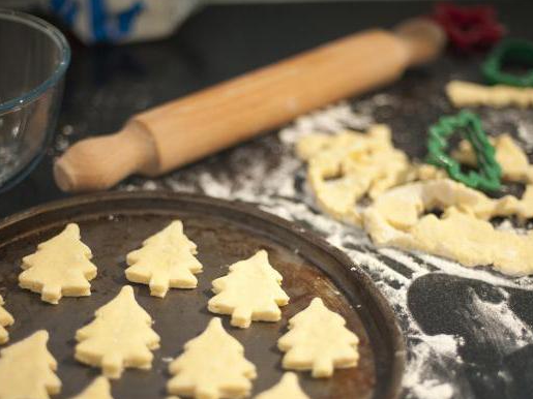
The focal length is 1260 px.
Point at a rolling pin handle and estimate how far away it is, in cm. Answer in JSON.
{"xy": [105, 150], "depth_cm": 94.7}
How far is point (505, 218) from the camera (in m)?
0.961
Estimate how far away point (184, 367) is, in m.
0.807
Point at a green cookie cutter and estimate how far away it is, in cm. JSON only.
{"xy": [477, 144], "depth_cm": 100.8}
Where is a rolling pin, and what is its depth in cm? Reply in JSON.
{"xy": [246, 105], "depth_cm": 101.8}
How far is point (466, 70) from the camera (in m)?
1.156
